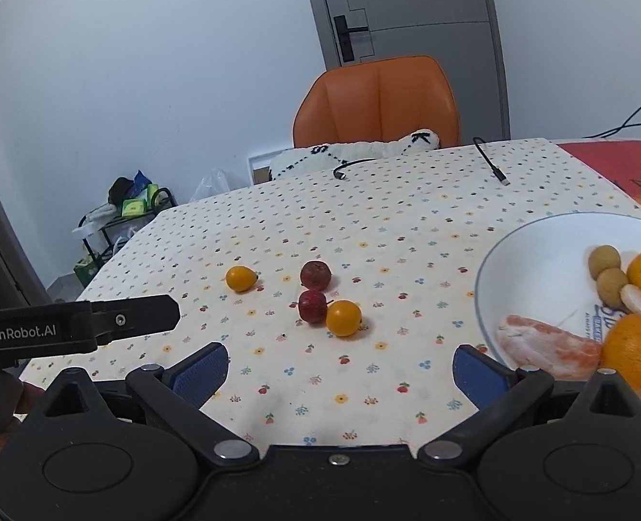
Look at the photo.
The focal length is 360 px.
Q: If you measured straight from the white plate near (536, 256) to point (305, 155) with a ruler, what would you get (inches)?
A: 30.6
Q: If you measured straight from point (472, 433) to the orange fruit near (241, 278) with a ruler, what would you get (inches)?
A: 11.0
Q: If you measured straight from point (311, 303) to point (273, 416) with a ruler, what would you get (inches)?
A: 3.4
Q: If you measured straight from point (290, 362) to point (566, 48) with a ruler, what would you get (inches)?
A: 53.0
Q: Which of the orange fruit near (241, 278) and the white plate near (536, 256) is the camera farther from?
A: orange fruit
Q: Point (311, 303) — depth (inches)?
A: 10.1
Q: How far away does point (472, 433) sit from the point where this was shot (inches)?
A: 2.3
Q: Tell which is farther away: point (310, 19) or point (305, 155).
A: point (310, 19)
